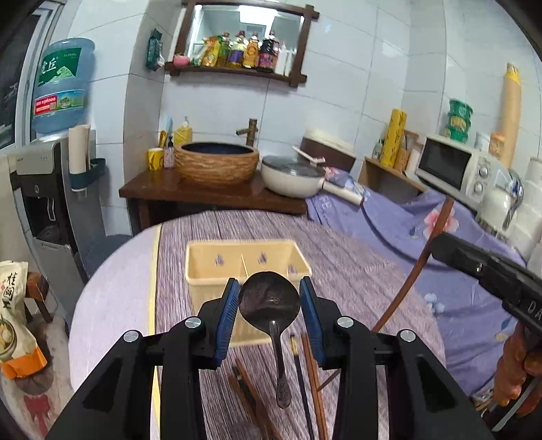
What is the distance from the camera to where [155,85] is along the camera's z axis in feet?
2.697

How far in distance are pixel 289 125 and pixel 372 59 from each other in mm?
737

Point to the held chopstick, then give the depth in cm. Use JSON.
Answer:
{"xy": [415, 275], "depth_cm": 12.1}

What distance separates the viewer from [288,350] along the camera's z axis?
29.3 cm

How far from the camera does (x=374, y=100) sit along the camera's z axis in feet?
3.566

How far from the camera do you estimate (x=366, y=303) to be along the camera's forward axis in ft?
1.327

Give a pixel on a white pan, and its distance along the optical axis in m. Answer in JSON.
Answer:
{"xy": [291, 180], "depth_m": 0.814}

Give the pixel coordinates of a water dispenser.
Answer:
(45, 189)

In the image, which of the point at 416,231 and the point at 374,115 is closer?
the point at 416,231

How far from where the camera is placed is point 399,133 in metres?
1.011

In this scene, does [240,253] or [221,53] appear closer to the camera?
[240,253]

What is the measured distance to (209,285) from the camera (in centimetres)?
20.5

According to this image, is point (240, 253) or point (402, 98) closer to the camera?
point (240, 253)

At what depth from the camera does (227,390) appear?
21.7 cm

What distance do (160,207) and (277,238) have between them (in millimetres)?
612

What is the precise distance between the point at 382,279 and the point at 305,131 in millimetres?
958

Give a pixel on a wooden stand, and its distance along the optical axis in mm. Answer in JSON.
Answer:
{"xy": [215, 196], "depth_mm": 790}

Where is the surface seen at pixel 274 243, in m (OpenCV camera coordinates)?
(0.005, 0.032, 0.289)

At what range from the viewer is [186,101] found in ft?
3.238

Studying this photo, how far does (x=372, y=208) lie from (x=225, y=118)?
88.7 centimetres

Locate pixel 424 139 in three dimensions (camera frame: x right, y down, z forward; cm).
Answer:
(84.8, -45.6, 89.5)

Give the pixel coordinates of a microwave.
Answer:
[458,168]

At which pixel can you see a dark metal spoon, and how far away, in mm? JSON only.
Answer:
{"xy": [271, 303], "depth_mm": 109}
